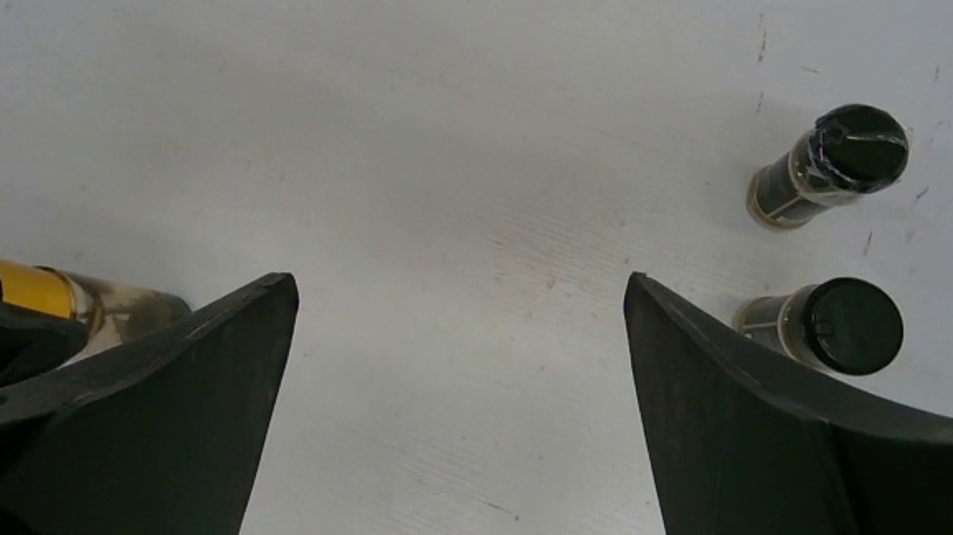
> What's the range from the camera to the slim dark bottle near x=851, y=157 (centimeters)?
28.1 centimeters
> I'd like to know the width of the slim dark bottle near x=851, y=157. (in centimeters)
3.8 centimeters
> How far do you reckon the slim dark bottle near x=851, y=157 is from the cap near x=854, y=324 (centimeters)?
7.2 centimeters
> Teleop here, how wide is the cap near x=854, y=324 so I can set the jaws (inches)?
1.6 inches
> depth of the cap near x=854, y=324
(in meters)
0.268 meters
